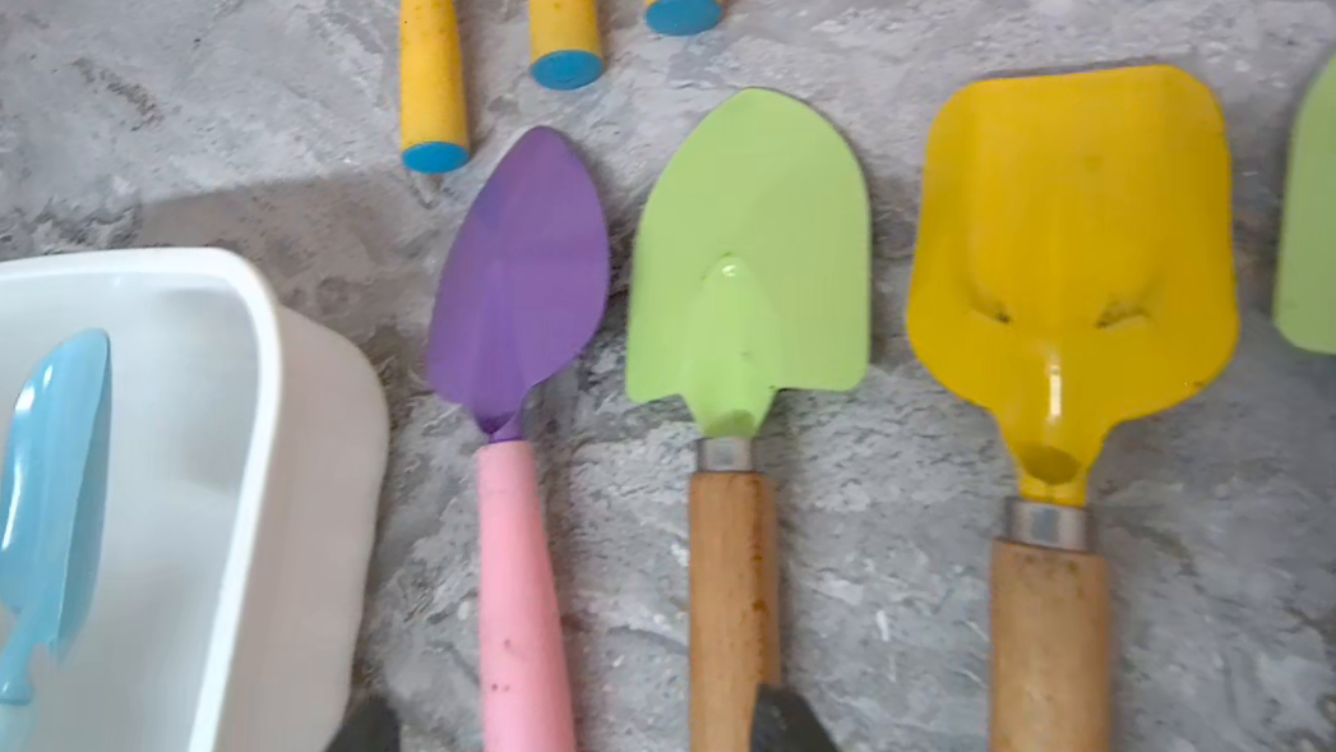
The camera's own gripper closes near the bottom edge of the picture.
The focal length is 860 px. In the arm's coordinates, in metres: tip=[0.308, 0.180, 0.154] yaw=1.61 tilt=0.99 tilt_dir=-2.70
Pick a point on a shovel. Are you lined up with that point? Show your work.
Shovel: at (52, 480)
Going straight down, the gripper lands at: (892, 700)
Offset right in the image ~ -0.206 m
Offset up in the image ~ 0.051 m
Image right, in the arm's axes = (cos(yaw), sin(yaw)) = (cos(1.61), sin(1.61)) = (-0.039, 0.999)
Image up, in the arm's axes = (-sin(yaw), cos(yaw)) = (-0.999, -0.039)
Move = offset right * image right + offset up * image up = -0.206 * (-0.039, 0.999) + 0.051 * (-0.999, -0.039) = (-0.043, -0.208) m
New position = tip + move = (0.308, 0.180) + (-0.043, -0.208) = (0.265, -0.028) m
Distance to move = sqrt((-0.043)**2 + (-0.208)**2) = 0.212 m
Lined up (within 0.02 m)? 0.212 >= 0.02, so no
